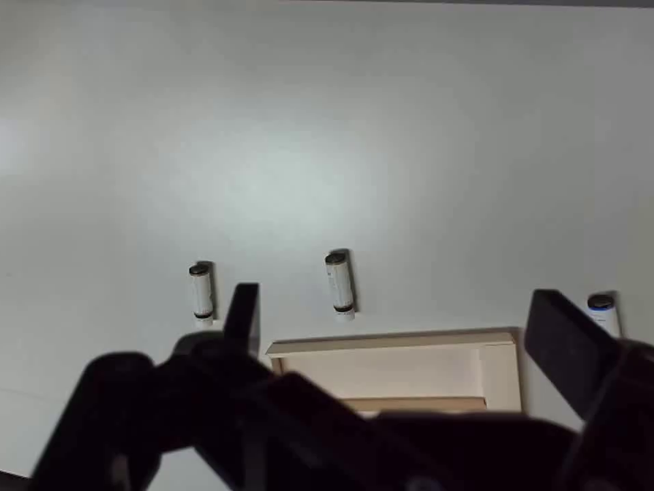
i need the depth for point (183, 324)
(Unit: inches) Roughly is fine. In camera coordinates, point (183, 324) has a depth of 25 in.
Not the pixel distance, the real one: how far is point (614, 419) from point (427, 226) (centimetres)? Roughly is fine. Taking depth into account, point (614, 419) and point (427, 226) are 45 cm apart.
